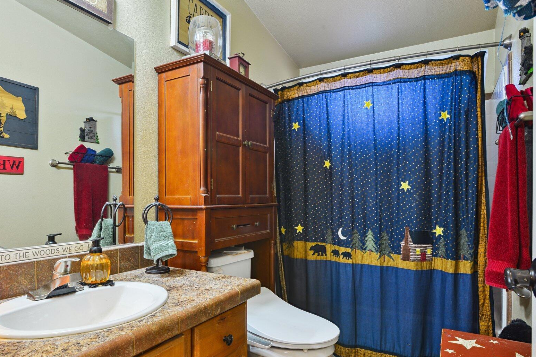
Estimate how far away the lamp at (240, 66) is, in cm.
188.1
